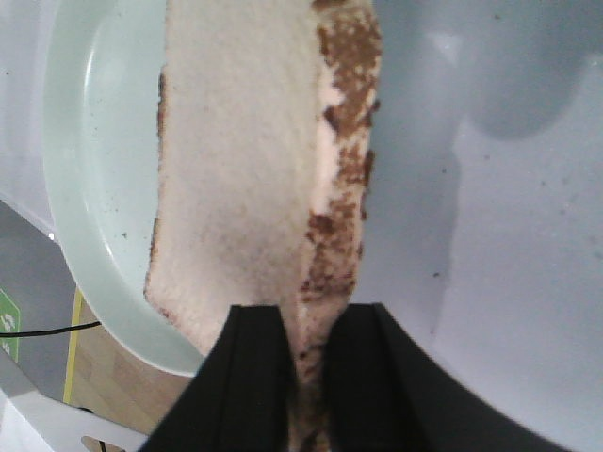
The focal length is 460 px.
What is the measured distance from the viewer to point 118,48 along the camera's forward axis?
0.22 metres

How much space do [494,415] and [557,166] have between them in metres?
0.07

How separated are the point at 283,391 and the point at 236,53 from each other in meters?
0.08

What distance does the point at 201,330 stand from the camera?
0.14 meters

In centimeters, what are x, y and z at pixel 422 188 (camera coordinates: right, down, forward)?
(3.7, -0.8, 13.7)

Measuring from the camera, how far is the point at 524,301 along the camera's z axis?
0.12 meters

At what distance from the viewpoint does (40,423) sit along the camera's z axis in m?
0.38

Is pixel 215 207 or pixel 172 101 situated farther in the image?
pixel 172 101

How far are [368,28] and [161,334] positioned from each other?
160 mm

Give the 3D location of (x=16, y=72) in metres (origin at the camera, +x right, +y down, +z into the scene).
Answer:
(-0.176, -0.090, 0.293)

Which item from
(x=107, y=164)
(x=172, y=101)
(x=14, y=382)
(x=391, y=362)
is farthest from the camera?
(x=14, y=382)

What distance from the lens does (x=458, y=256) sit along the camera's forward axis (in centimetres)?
13.2

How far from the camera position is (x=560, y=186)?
4.58 inches

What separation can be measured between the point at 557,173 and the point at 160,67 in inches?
6.19

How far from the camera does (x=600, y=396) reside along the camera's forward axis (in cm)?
11.4

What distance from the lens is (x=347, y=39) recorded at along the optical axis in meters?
0.09

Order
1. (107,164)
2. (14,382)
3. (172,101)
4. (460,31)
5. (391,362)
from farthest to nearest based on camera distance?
(14,382)
(107,164)
(172,101)
(460,31)
(391,362)

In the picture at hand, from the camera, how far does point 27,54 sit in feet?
0.93

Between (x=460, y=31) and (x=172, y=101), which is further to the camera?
(x=172, y=101)

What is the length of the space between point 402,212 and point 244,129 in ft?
0.18

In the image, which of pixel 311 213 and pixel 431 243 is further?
pixel 431 243

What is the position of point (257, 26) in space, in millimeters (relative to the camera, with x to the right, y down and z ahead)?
(-10, -45, 111)

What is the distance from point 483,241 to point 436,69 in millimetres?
50
